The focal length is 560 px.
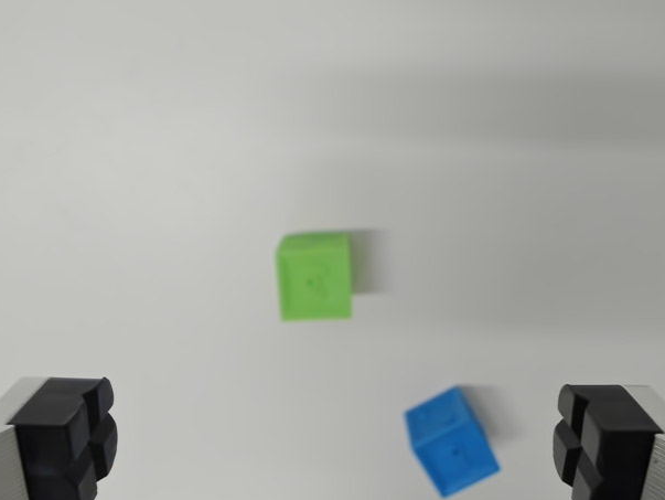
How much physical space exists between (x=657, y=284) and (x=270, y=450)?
35.9 cm

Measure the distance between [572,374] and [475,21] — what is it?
0.300 metres

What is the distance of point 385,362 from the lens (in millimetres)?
480

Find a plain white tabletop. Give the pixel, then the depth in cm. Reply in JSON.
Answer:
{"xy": [151, 148], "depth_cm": 44.3}

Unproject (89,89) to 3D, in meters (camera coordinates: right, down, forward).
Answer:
(-0.185, -0.122, 0.434)

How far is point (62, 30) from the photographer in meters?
0.424

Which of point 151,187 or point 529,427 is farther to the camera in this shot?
point 529,427

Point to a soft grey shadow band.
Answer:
(515, 104)

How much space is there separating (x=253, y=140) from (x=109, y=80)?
0.380 ft

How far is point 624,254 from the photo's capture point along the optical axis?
450mm

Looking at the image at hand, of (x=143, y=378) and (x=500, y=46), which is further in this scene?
(x=143, y=378)

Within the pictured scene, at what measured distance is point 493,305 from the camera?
46.5 cm

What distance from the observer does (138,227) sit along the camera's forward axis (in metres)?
0.459

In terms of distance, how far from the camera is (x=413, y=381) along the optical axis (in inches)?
19.06

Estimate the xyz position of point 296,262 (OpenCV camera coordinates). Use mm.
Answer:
(-27, 9, 409)

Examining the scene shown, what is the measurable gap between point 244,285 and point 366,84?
7.46 inches

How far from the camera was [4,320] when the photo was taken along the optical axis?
1.584 feet

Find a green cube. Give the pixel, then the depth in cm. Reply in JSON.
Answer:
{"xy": [314, 276], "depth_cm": 41.3}

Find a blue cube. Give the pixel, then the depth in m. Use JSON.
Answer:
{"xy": [452, 442], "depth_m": 0.439}

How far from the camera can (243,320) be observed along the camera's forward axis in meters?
0.475

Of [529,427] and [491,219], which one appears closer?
[491,219]
